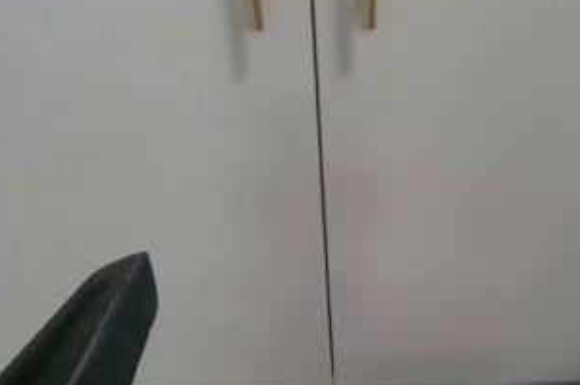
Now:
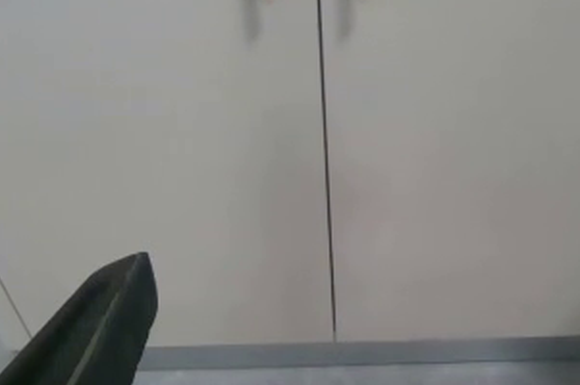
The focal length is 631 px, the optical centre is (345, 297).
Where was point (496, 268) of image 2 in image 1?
[508, 312]
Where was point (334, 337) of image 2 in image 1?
[332, 382]
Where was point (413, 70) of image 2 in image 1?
[419, 106]
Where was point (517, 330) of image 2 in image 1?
[529, 373]
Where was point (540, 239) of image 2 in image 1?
[556, 282]
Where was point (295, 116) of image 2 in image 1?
[289, 155]
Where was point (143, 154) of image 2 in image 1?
[121, 196]
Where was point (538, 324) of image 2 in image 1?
[552, 367]
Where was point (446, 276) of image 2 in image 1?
[453, 319]
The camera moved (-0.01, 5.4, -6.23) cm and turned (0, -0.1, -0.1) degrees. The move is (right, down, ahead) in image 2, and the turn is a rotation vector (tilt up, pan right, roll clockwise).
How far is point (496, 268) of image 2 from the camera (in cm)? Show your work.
Same point in image 1: (508, 312)
Lens distortion: small
Corrected for the turn = (508, 312) rotated by (0, 0.1, 0.1) degrees = (509, 312)
Disparity in y = 312 - 268 = 44 px
Pixels from centre = 312 - 297 = 15 px
Depth = (focal length × move down - pixels from centre × move ahead) / disparity = (631 × 5.4 - 15 × (-6.23)) / 44 = (3407.4 - (-93.45)) / 44 = 3500.85 / 44 = 79.6 cm
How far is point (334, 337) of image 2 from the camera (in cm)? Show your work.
Same point in image 1: (332, 382)
Lens distortion: small
Corrected for the turn = (332, 382) rotated by (0, 0.1, 0.1) degrees = (333, 382)
Disparity in y = 382 - 337 = 45 px
Pixels from centre = 382 - 297 = 85 px
Depth = (focal length × move down - pixels from centre × move ahead) / disparity = (631 × 5.4 - 85 × (-6.23)) / 45 = (3407.4 - (-529.55)) / 45 = 3936.95 / 45 = 87.5 cm
